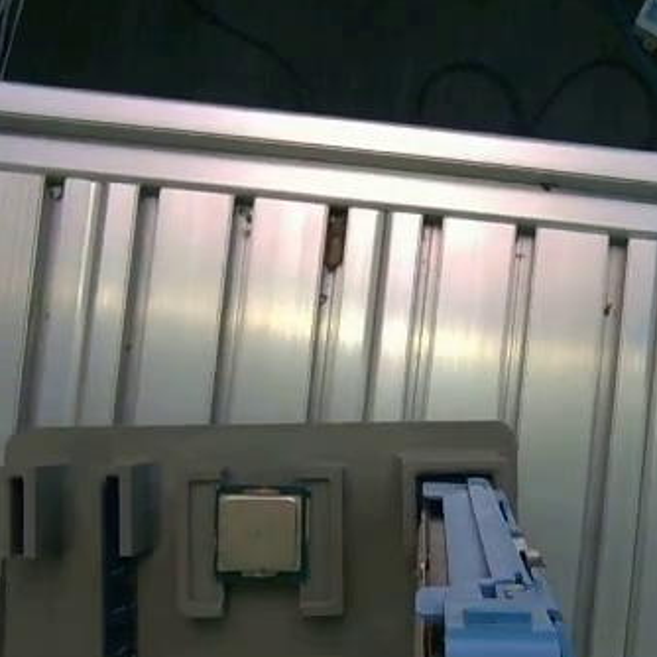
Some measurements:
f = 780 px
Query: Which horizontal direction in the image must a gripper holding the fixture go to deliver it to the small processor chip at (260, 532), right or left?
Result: left
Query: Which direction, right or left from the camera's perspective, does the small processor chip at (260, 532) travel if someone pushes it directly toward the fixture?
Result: right
